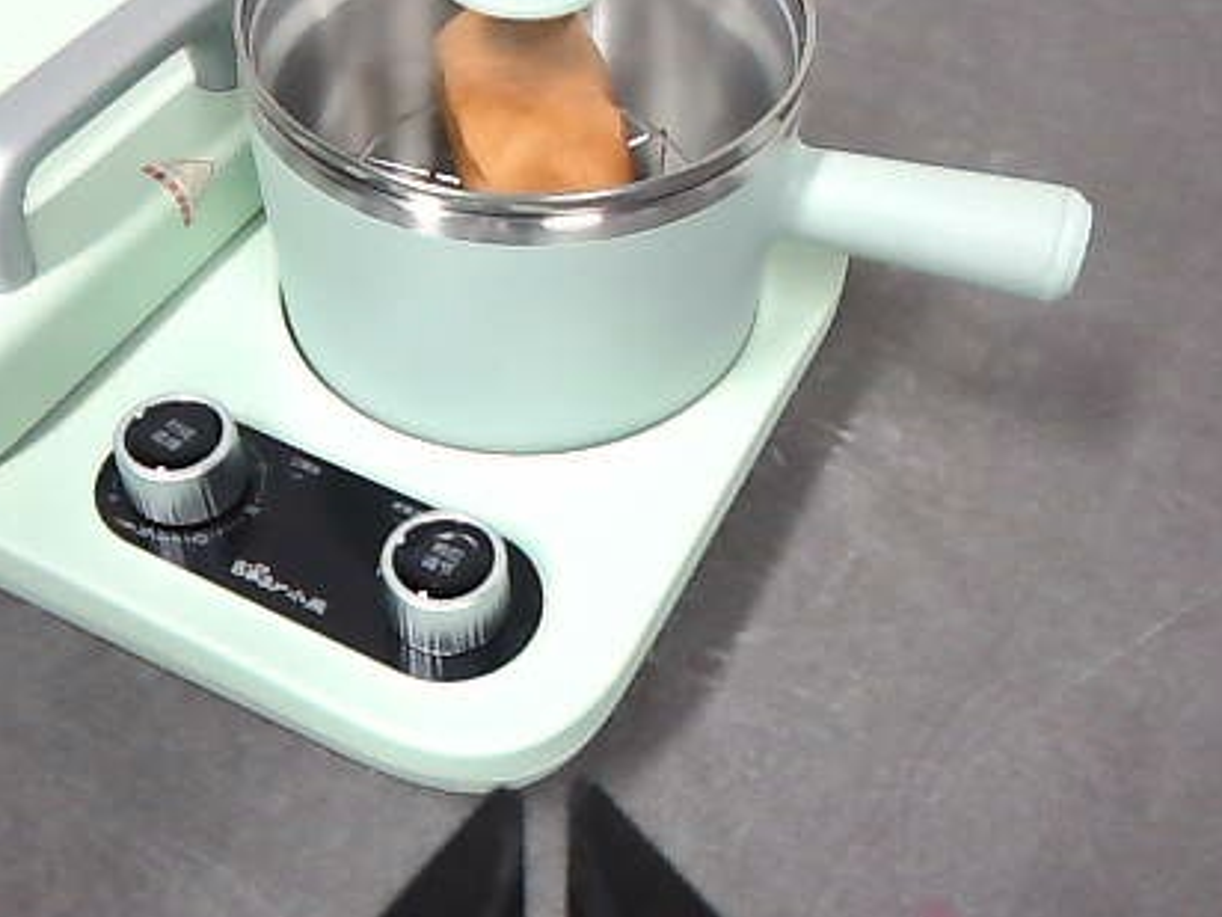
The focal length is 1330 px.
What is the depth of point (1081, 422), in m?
0.48
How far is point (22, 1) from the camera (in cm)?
47.4
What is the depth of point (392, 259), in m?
0.34
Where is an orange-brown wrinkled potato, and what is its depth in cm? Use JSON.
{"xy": [526, 90], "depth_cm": 36.2}
